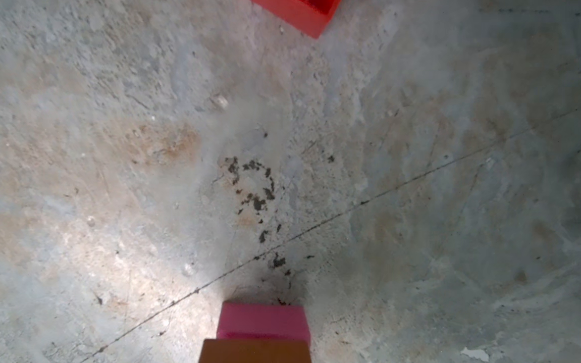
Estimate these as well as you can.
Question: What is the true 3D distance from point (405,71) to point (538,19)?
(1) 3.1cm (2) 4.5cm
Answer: (2)

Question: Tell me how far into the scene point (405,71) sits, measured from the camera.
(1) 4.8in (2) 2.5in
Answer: (1)

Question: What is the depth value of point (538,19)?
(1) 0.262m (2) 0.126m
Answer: (2)

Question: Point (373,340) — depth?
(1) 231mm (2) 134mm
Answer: (2)

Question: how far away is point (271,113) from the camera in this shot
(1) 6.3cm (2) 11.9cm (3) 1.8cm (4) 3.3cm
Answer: (2)

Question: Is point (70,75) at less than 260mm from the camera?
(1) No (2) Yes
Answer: (2)

